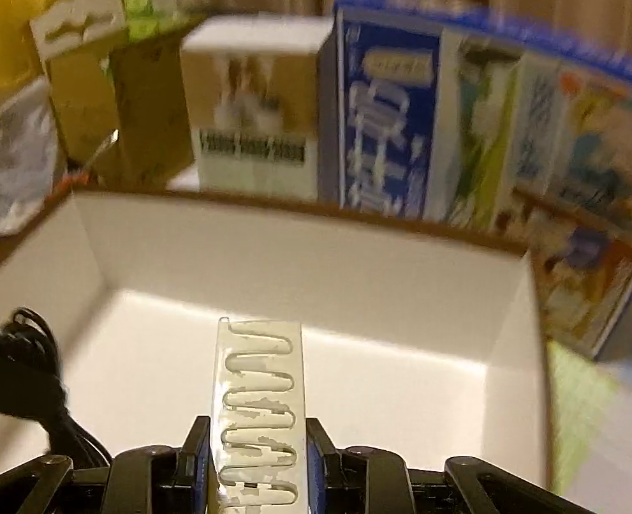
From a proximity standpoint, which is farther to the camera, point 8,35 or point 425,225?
point 8,35

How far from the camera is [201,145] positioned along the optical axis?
1.515 ft

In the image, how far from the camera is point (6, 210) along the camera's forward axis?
0.928 meters

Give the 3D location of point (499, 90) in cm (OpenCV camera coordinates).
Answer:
(12.6, -11.4, 29.4)

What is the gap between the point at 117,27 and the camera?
1.235 metres

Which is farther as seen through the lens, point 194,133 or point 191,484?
point 194,133

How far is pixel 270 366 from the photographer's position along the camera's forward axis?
13.1 centimetres

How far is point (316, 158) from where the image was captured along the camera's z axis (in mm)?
438

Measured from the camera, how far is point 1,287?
0.900ft

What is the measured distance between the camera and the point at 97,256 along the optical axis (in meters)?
0.380

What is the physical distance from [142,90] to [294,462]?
1102mm

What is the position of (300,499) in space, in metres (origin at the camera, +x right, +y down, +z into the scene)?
(-0.003, 0.058, 0.105)

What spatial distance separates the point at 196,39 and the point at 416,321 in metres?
0.317

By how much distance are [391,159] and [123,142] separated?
0.842 metres

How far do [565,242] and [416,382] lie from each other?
0.501 ft

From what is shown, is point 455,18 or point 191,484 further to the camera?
point 455,18

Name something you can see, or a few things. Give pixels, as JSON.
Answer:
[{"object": "cable", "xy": [57, 410]}]

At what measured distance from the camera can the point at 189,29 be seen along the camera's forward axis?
1.105 m
